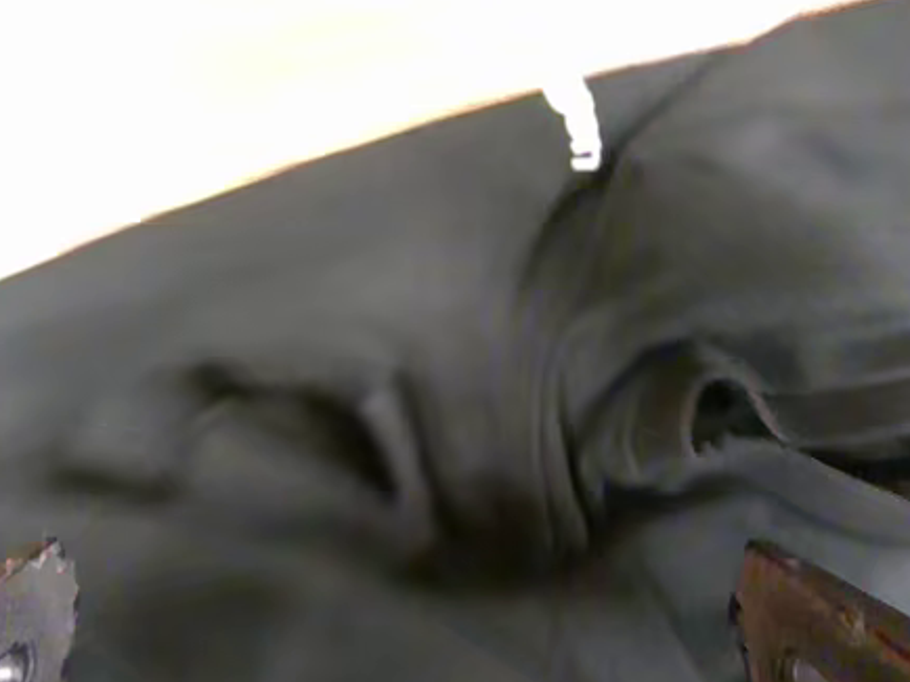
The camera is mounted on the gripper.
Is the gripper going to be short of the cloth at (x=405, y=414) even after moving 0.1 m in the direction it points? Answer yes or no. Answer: No.
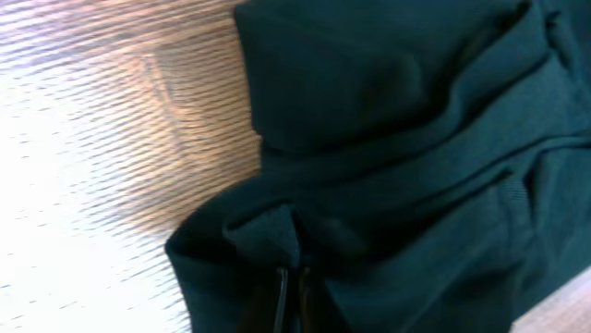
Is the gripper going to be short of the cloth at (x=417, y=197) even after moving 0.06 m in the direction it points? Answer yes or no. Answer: No.
